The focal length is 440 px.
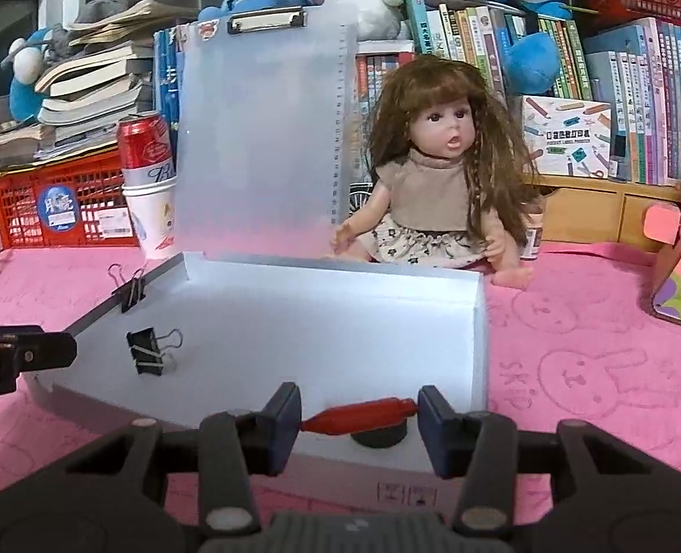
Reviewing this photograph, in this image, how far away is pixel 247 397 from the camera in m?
0.27

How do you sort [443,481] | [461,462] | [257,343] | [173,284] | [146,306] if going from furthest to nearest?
[173,284], [146,306], [257,343], [443,481], [461,462]

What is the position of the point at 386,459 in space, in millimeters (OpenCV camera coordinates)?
(24, 98, 219)

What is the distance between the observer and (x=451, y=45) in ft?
1.63

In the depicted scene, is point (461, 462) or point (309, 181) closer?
point (461, 462)

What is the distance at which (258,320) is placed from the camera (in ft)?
1.17

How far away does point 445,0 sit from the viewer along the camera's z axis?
0.48m

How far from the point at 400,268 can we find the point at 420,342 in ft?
0.27

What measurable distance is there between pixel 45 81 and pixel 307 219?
463 millimetres

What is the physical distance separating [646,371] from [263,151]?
17.63 inches

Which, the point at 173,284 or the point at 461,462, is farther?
the point at 173,284

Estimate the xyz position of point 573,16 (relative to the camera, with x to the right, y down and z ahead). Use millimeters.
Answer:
(339, -391, 494)

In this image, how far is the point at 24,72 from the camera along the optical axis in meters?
0.52

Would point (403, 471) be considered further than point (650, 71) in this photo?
No

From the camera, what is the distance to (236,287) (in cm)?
41.8

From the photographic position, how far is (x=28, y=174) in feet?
1.89

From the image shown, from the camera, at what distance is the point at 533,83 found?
1.454 feet

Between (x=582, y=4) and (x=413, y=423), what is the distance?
642 millimetres

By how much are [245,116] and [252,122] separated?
0.040ft

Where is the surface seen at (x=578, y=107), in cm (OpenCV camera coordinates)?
(28.3, -20.6, 44.1)

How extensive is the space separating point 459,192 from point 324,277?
0.17m

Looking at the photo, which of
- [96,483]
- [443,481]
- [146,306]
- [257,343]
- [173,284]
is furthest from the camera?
[173,284]

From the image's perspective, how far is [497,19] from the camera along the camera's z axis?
18.59 inches
